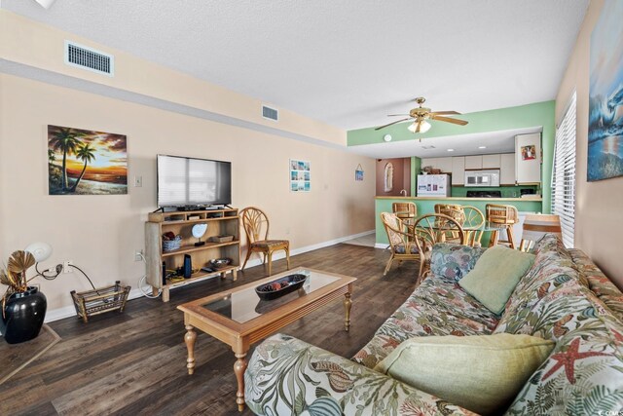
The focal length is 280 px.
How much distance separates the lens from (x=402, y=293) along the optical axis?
11.0 feet

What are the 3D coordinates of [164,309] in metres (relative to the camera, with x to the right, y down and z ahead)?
(-1.52, 1.04, 2.93)

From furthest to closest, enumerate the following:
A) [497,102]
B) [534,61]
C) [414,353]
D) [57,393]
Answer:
[497,102] > [534,61] > [57,393] > [414,353]

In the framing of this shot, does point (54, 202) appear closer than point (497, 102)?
Yes

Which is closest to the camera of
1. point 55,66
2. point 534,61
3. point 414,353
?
point 414,353

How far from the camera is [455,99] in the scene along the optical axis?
4184 millimetres

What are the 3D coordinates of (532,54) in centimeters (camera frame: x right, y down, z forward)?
(223, -155, 286)

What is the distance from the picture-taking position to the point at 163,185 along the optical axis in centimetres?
329

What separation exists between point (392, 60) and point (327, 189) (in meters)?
3.59

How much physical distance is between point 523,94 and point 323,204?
3824 mm

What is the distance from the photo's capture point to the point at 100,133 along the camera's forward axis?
117 inches

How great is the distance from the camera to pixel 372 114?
494 centimetres

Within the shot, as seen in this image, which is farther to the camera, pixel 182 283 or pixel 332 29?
pixel 182 283

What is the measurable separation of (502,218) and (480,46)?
2708mm

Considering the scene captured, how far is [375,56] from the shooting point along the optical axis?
113 inches

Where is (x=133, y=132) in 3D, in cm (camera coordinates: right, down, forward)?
(-202, -85, 323)

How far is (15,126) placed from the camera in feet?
8.12

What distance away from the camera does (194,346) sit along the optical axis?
2.02 metres

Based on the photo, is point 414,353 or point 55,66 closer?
point 414,353

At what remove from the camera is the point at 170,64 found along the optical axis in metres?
3.08

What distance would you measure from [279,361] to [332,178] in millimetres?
5794

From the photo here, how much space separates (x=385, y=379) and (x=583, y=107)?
101 inches

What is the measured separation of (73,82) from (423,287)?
140 inches
